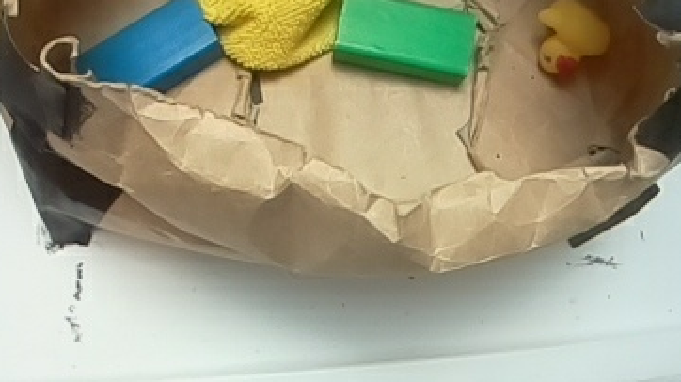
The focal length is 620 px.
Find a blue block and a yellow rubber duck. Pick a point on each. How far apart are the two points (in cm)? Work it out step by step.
Blue block: pixel (151, 44), depth ≈ 27.3 cm
Yellow rubber duck: pixel (570, 34), depth ≈ 26.5 cm
Difference in the image plane ≈ 18.4 cm
Depth difference = 27.3 - 26.5 = 0.8 cm
Straight-line distance = sqrt(difference in the image plane^2 + depth difference^2) = sqrt(18.4^2 + 0.8^2) = 18.4 cm
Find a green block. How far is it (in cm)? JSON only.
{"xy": [405, 34], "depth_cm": 27.2}
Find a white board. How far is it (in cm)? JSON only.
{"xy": [335, 347], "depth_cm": 28.2}
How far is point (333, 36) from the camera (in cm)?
28.1
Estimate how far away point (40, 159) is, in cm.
20.0
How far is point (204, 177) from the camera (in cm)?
17.8
